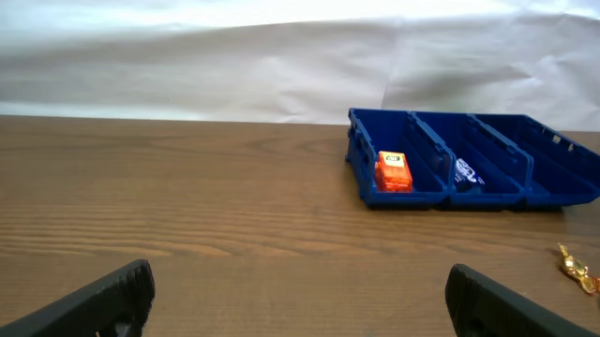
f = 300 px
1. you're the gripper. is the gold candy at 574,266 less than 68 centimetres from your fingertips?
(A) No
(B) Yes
B
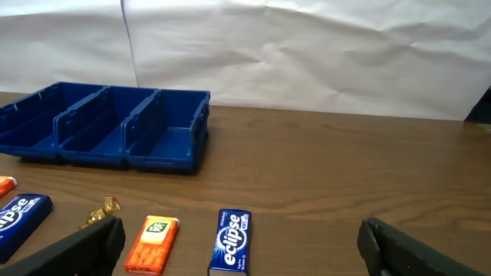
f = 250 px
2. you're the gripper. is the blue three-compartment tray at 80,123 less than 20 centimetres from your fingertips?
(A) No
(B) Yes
A
